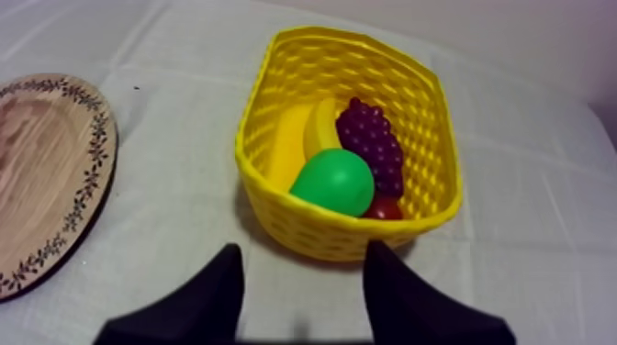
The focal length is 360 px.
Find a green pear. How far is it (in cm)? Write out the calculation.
Pixel: (333, 182)
Endpoints: (303, 167), (373, 193)
Apparent size = √((373 - 303)² + (193 - 167)²) = 75 px
Actual size ≈ 6.1 cm
Distance = focal length × actual size / apparent size = 360 × 6.1 / 75 = 29.3 cm
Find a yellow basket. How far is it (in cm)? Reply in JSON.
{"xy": [303, 220], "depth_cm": 23.9}
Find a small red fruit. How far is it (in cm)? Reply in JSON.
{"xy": [386, 210], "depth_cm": 31.9}
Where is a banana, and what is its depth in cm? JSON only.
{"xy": [324, 127], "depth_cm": 36.8}
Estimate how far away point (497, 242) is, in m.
0.370
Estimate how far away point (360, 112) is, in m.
0.371
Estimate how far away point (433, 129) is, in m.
0.344
